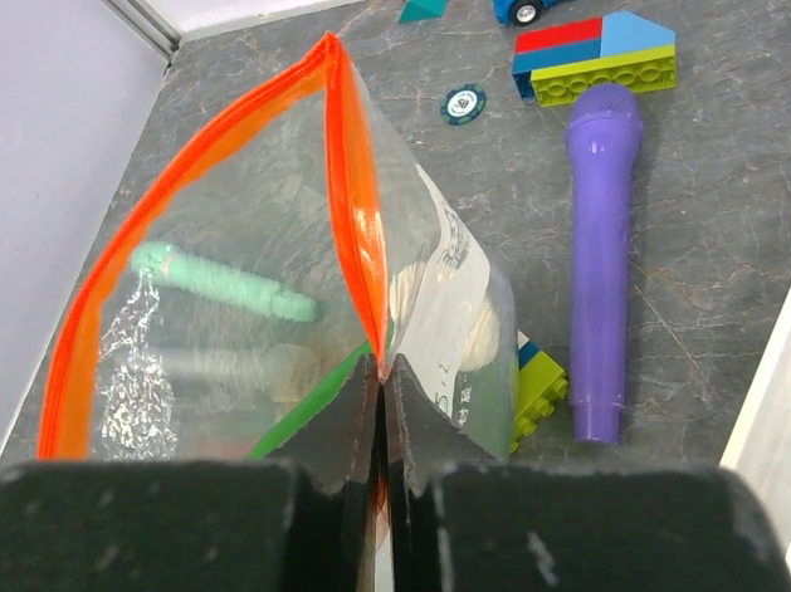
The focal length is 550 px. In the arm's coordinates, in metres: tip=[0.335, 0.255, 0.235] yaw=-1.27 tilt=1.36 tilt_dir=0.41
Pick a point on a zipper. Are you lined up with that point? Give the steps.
Zipper: at (355, 214)
Where the gripper would land if lowered straight down: (554, 471)
Offset right in the image: about 0.014 m, after correcting for the viewing angle (in raw pixels, the point is left of the landing spot)
Offset up in the image: about 0.021 m
Image right, in the arm's axes = (cos(yaw), sin(yaw)) = (cos(-1.27), sin(-1.27)) = (0.296, -0.955)
Image up, in the arm's axes = (-sin(yaw), cos(yaw)) = (0.955, 0.296)
Move = offset right * image right + offset up * image up = 0.014 * (0.296, -0.955) + 0.021 * (0.955, 0.296) = (0.024, -0.007) m
New position = tip + move = (0.335, 0.255) + (0.024, -0.007) = (0.359, 0.248) m
Distance to move = sqrt(0.024^2 + (-0.007)^2) = 0.025 m
Lined up (within 0.02 m)? 0.025 >= 0.02, so no
